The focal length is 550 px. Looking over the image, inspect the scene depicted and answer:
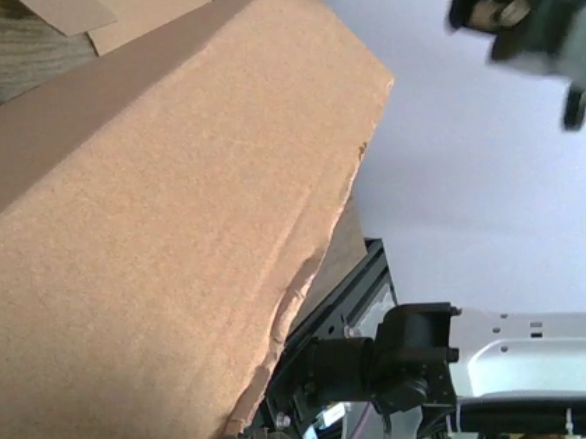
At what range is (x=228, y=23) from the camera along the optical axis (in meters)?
0.169

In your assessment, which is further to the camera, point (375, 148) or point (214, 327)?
point (375, 148)

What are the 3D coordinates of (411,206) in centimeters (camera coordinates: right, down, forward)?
(16.6, -1.7, 79.4)

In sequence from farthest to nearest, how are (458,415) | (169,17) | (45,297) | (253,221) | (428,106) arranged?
(458,415)
(428,106)
(169,17)
(253,221)
(45,297)

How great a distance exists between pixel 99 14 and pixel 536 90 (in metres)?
0.545

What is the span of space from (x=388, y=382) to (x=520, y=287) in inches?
14.68

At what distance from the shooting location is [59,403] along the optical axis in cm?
8.2

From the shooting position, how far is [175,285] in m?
0.108

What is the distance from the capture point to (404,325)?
48.9cm

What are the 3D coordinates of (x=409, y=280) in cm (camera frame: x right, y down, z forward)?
(17.1, 9.1, 82.7)

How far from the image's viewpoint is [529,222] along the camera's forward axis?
2.427ft

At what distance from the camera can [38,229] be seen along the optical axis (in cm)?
9.3

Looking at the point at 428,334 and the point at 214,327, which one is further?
the point at 428,334

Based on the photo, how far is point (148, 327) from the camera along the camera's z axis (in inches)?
3.91

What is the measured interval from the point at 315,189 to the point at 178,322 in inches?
2.68

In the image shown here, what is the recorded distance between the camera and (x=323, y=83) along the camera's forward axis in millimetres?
189

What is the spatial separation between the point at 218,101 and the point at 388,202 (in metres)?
0.678

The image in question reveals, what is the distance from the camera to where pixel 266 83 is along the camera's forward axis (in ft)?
0.540

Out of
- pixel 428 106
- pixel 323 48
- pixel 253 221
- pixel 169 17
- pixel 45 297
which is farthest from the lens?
pixel 428 106

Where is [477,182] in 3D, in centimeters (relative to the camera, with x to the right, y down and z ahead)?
(24.3, -4.8, 75.2)

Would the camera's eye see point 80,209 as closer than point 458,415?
Yes

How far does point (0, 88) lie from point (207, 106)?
221 mm
